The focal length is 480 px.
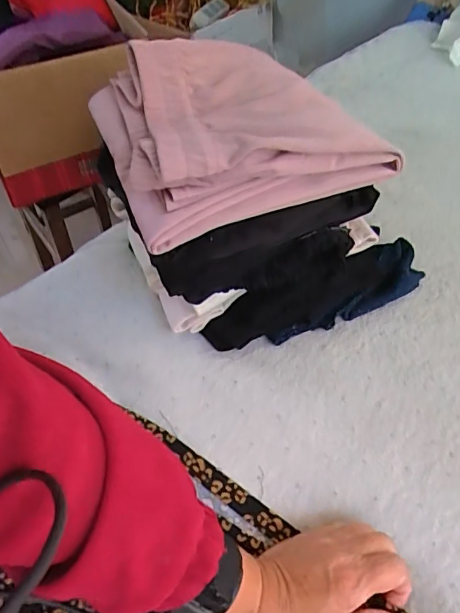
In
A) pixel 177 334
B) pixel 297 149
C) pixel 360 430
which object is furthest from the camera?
pixel 177 334

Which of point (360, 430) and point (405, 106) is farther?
point (405, 106)

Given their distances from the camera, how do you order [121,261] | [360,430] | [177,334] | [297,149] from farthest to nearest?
[121,261] → [177,334] → [360,430] → [297,149]

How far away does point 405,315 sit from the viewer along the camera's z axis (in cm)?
53.0

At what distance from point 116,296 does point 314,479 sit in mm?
296

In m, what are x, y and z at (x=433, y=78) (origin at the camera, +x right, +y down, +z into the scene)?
(0.370, -0.416, 0.874)

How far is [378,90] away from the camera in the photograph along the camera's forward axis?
34.80 inches

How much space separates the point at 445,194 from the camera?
2.162ft

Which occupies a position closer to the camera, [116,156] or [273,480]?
[273,480]

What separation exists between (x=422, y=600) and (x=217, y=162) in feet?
1.239

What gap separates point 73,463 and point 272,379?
0.854ft

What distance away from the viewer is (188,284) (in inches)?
17.51

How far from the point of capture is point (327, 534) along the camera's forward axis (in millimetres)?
381

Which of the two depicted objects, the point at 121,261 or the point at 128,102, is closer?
the point at 128,102

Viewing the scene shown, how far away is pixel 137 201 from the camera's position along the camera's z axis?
0.444 meters

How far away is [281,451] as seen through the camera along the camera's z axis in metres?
0.440

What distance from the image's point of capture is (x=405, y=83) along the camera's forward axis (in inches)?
34.66

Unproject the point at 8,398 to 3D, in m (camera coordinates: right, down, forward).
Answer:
(-0.104, 0.043, 0.226)

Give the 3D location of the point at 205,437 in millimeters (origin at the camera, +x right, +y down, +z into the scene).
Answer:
(-23, 122, 447)

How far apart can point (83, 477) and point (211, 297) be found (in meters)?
0.246

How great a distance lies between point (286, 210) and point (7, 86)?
442 mm

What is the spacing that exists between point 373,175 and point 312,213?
0.062 meters

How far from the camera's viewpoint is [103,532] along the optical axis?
268 mm
